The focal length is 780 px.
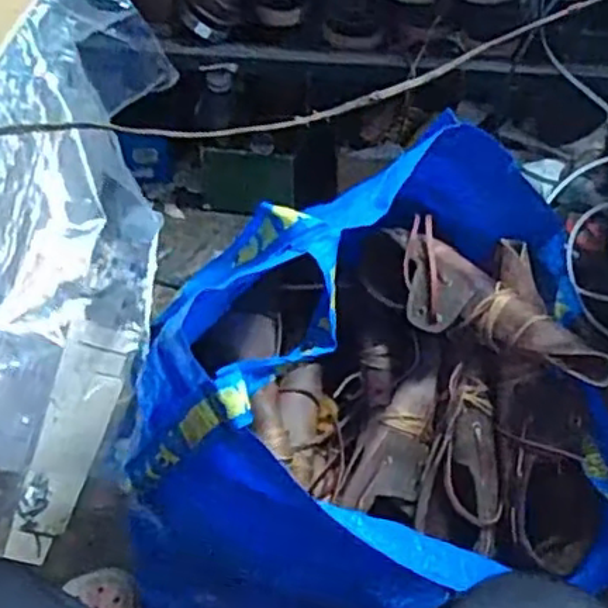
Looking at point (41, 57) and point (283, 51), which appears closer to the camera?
point (41, 57)

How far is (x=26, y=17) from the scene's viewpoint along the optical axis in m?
0.633

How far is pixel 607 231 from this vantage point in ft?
2.288

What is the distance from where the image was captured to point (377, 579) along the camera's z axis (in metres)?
0.642

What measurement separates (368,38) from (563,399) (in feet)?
1.569

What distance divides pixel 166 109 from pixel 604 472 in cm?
71.0

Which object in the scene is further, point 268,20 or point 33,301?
point 268,20

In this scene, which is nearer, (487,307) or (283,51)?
(487,307)

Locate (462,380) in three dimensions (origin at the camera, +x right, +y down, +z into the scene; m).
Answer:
(0.144, 0.070, 0.702)

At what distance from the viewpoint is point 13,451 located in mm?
650

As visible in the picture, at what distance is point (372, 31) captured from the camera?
0.896m

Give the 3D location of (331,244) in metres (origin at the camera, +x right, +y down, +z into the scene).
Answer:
(0.021, -0.043, 0.574)

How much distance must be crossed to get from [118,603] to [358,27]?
664 mm

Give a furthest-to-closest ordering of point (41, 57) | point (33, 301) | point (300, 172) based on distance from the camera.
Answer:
point (300, 172) > point (41, 57) > point (33, 301)

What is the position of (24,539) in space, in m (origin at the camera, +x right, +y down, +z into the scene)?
(-0.296, 0.251, 0.851)

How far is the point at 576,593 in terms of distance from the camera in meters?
0.398

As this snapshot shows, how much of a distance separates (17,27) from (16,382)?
0.276 metres

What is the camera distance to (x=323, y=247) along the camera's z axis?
1.876 ft

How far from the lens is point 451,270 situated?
68.5 centimetres

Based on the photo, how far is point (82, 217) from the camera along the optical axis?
25.34 inches

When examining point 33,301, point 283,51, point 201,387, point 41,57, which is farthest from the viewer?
point 283,51

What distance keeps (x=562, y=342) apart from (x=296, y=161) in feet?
1.684

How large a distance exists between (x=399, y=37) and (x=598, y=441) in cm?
50.5
